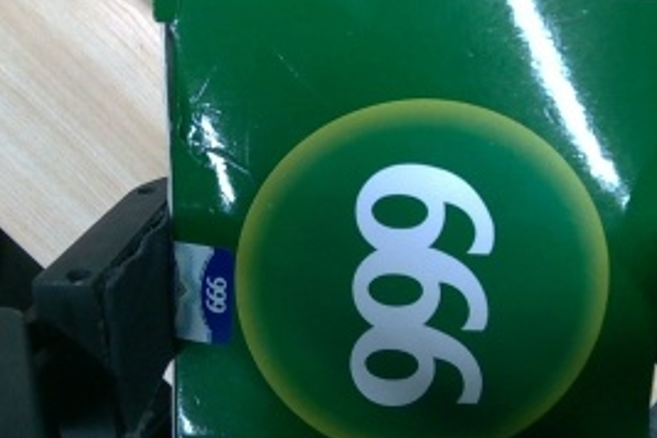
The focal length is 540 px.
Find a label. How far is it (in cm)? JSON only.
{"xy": [424, 264], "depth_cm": 7.8}
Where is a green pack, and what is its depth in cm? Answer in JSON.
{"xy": [426, 129], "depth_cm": 7.6}
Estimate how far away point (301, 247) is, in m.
0.079
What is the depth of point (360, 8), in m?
0.074
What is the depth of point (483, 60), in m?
0.074
